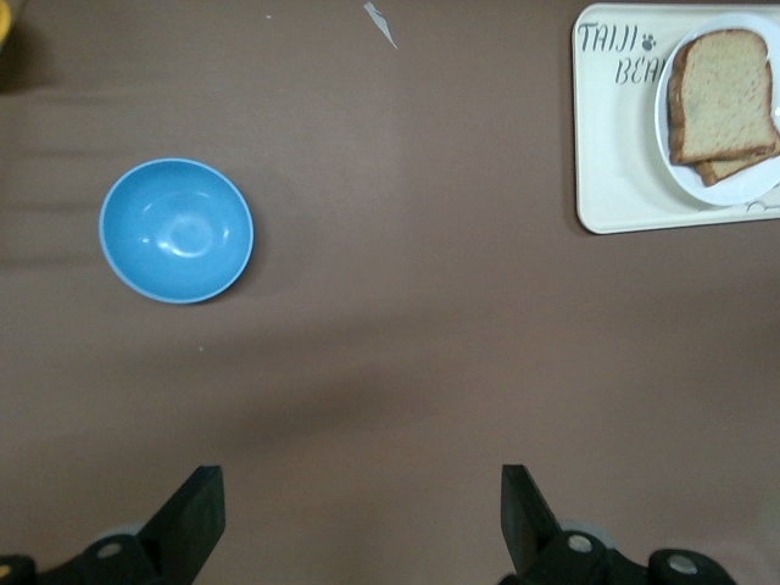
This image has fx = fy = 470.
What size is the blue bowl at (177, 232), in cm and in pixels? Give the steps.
True size ≈ 13.6 cm
Edge pixels: (99, 230), (252, 230)
Apparent size = 252 − 99 = 153 px
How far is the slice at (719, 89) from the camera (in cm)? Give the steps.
True size ≈ 13.9 cm
Edge pixels: (714, 32), (726, 158)
Apparent size = √((726 − 714)² + (158 − 32)²) = 127 px
Distance = focal length × true size ÷ apparent size = 470 × 13.9 ÷ 127 = 51.4 cm
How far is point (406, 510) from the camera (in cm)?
57.7
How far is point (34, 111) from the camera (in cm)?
44.4
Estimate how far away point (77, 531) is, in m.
0.499
